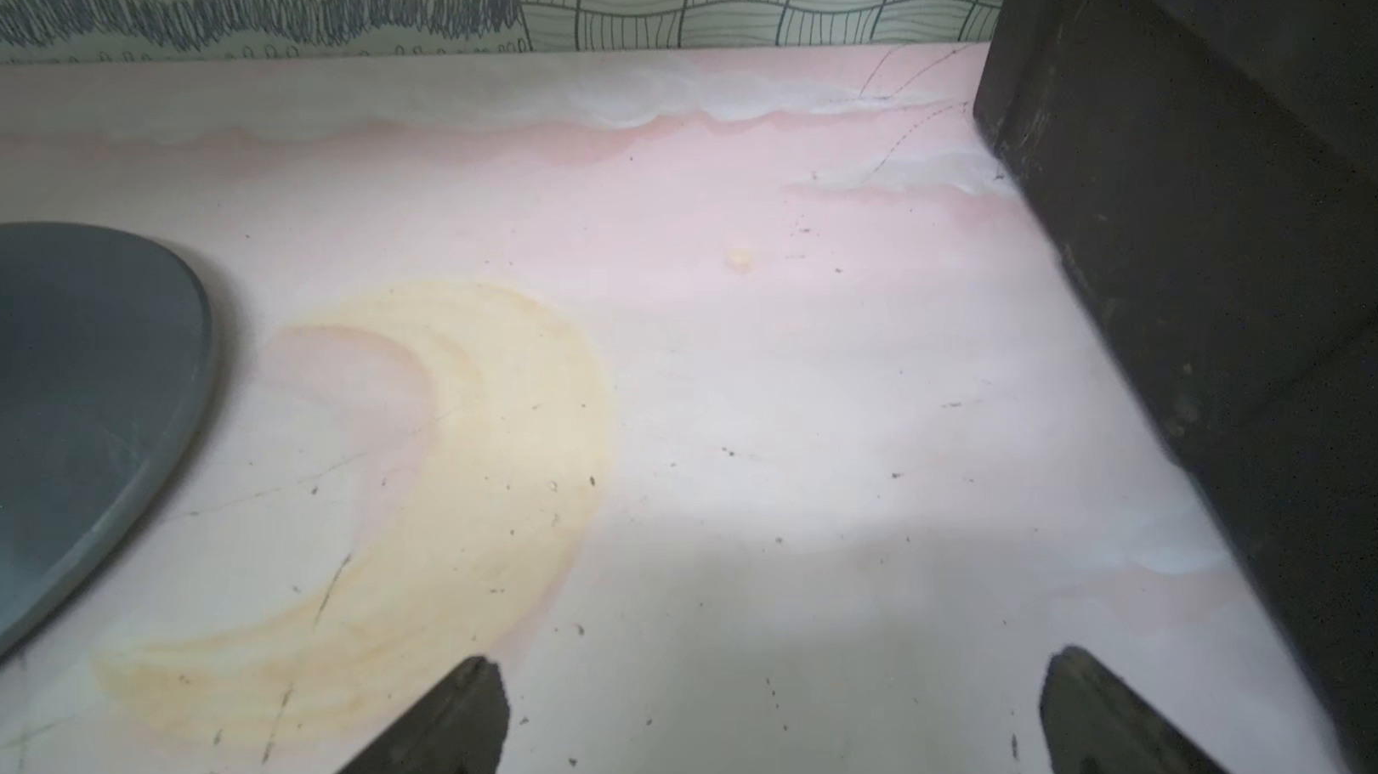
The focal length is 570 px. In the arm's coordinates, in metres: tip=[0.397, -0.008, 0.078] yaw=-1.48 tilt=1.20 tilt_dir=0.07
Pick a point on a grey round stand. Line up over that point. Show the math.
Grey round stand: pixel (121, 351)
Spot straight below the gripper: (759, 762)
Offset right in the image ~ -0.214 m
Offset up in the image ~ 0.101 m
Image right, in the arm's axes = (cos(yaw), sin(yaw)) = (cos(-1.48), sin(-1.48)) = (0.091, -0.996)
Image up, in the arm's axes = (-sin(yaw), cos(yaw)) = (0.996, 0.091)
Move = offset right * image right + offset up * image up = -0.214 * (0.091, -0.996) + 0.101 * (0.996, 0.091) = (0.081, 0.222) m
New position = tip + move = (0.397, -0.008) + (0.081, 0.222) = (0.478, 0.214) m
Length of the move = sqrt(0.081**2 + 0.222**2) = 0.236 m
Lined up to begin with (within 0.02 m)? 0.236 >= 0.02, so no
